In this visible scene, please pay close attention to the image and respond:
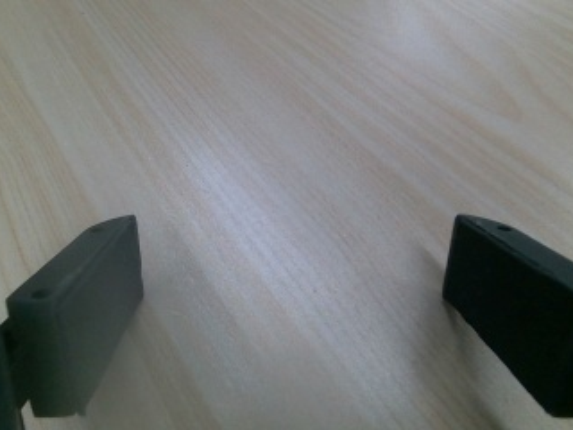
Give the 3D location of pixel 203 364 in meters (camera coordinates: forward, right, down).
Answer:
(0.093, -0.020, 0.036)

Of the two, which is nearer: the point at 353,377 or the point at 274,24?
the point at 353,377

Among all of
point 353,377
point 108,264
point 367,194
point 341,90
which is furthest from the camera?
point 341,90

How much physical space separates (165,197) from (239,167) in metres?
0.02

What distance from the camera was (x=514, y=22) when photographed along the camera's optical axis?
162 millimetres

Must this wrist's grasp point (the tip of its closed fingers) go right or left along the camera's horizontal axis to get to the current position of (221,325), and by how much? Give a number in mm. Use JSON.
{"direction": "left", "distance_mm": 17}

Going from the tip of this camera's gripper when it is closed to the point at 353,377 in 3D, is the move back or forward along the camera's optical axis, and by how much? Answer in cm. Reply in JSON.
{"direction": "back", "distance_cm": 1.9}

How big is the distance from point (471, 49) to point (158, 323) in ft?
0.49

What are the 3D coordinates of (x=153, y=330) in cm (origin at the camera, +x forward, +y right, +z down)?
(9.6, -3.4, 2.9)

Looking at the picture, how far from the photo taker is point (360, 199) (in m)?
0.12

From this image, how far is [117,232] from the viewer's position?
0.08m

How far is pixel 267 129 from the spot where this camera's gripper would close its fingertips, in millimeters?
39

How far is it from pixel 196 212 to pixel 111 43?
0.08 meters

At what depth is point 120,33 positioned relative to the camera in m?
0.15

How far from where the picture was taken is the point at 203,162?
121mm

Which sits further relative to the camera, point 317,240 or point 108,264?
point 317,240

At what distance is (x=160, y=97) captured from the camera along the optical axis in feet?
0.44

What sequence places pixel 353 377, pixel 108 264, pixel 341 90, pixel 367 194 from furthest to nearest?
pixel 341 90, pixel 367 194, pixel 353 377, pixel 108 264

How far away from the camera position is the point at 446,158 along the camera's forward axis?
127 mm

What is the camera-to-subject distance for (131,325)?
0.314 feet

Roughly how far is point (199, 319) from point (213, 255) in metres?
0.02

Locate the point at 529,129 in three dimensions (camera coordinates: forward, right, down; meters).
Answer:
(0.134, 0.080, -0.028)

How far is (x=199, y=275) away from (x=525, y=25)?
160mm

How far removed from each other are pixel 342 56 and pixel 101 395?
0.13 m

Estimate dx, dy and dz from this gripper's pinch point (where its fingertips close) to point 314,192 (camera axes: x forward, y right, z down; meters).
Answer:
(0.005, 0.007, -0.013)

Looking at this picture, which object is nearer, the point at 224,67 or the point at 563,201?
the point at 563,201

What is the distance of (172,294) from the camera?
101mm
